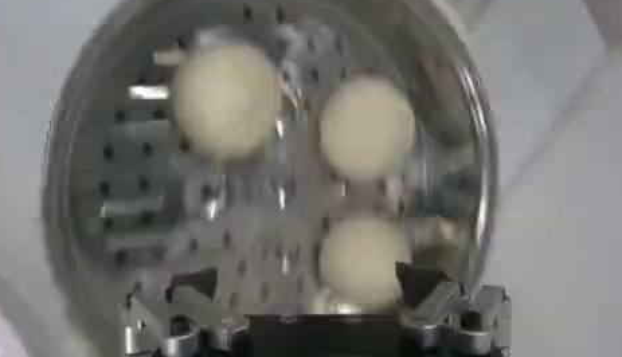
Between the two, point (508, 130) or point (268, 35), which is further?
point (508, 130)

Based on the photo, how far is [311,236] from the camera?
1.167ft

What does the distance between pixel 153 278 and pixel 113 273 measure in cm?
2.7

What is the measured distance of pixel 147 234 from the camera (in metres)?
0.299

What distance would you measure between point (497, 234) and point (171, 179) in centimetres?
45.1

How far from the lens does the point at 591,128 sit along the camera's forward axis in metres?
0.626

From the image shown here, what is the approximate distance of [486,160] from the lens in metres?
0.335

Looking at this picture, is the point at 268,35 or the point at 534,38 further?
the point at 534,38

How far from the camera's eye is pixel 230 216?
1.069ft

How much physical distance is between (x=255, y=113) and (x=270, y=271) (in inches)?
5.13

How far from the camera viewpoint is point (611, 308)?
0.580 m

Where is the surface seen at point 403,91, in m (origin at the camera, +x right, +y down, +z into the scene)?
(0.077, -0.073, 0.376)

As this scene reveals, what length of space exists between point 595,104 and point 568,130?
0.057 metres

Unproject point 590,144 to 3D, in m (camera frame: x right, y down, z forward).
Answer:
(0.372, -0.046, 0.606)

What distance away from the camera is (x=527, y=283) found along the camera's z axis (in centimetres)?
53.1

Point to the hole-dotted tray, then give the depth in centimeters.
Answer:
[194, 226], 31.4 centimeters

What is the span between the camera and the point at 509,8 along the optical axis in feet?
2.033

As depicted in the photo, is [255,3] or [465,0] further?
[465,0]
